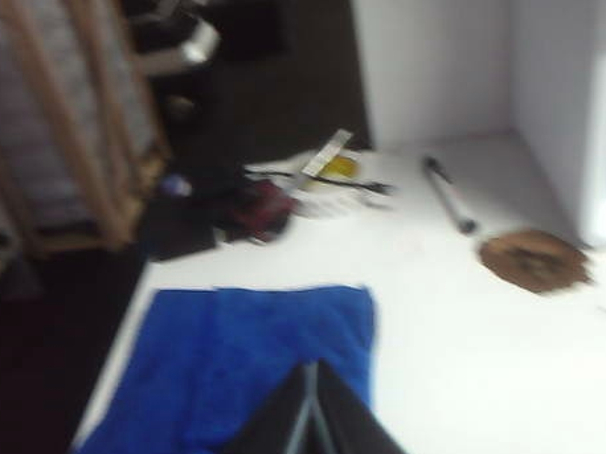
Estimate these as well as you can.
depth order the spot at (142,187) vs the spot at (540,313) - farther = the spot at (142,187)
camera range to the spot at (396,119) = 79.5 cm
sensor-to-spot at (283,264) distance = 62.6 cm
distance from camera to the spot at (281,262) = 62.9 cm
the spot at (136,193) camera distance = 212.7 cm
